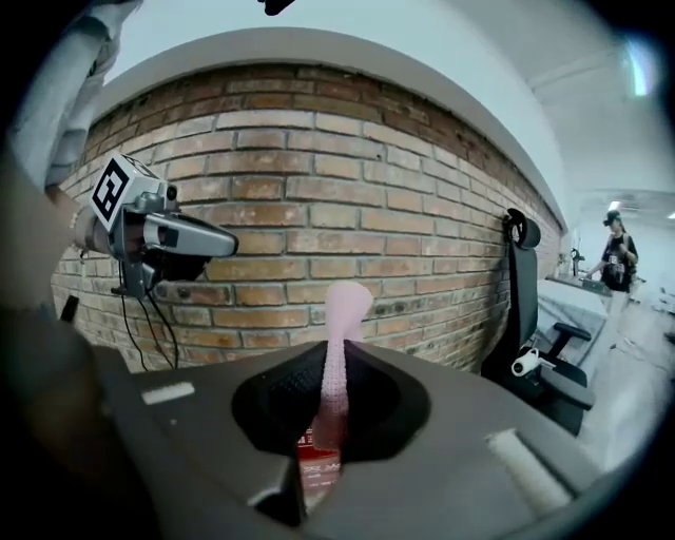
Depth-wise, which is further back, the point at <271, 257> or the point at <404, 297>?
point at <404, 297>
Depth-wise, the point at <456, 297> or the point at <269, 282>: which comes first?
point at <269, 282>
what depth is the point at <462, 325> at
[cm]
54.2
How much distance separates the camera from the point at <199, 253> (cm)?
14.2
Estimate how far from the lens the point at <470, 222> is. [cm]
46.7
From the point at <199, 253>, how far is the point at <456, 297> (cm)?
70.1
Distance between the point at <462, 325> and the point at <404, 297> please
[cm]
37.7
